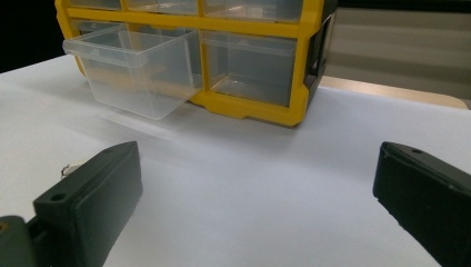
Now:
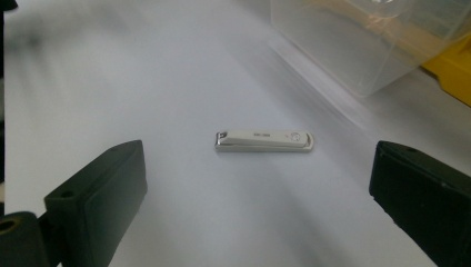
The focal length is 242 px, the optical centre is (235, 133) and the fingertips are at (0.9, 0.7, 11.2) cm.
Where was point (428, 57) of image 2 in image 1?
[189, 95]
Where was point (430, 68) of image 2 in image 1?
[197, 102]
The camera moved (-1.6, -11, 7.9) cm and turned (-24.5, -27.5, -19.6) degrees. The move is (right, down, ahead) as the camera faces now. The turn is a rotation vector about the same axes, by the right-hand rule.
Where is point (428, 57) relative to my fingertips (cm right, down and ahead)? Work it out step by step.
Match in image 1: (189, 95)
Lens distortion: small
Without the rotation = (189, 95) rotated by (24.5, 27.5, 19.6) degrees = (351, -26)
Parallax in y = -26 − 57 = -83 px
Pixels from centre = -26 − 133 = -159 px
Depth = (focal length × move down − pixels from centre × move ahead) / parallax = (242 × (-11) − (-159) × 7.9) / (-83) = (-2662 − (-1256.1)) / (-83) = -1405.9 / (-83) = 16.9 cm
Right of the camera ≈ 13.6 cm
Down from the camera ≈ -5.4 cm
Offset = (right, down, depth) − fingertips = (13.6, -5.4, 16.9) − (0.9, 0.7, 11.2) = (12.7, -6.1, 5.7) cm
Is that point where the fingertips would close? no
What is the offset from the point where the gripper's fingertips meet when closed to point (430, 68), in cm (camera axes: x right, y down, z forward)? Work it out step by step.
Match in image 1: (197, 102)
Lens distortion: small
Without the rotation = (197, 102) rotated by (24.5, 27.5, 19.6) degrees = (358, -14)
Parallax in y = -14 − 68 = -82 px
Pixels from centre = -14 − 133 = -147 px
Depth = (focal length × move down − pixels from centre × move ahead) / parallax = (242 × (-11) − (-147) × 7.9) / (-82) = (-2662 − (-1161.3)) / (-82) = -1500.7 / (-82) = 18.3 cm
Right of the camera ≈ 14.9 cm
Down from the camera ≈ -4.9 cm
Offset = (right, down, depth) − fingertips = (14.9, -4.9, 18.3) − (0.9, 0.7, 11.2) = (14.0, -5.6, 7.1) cm
Is that point where the fingertips would close? no
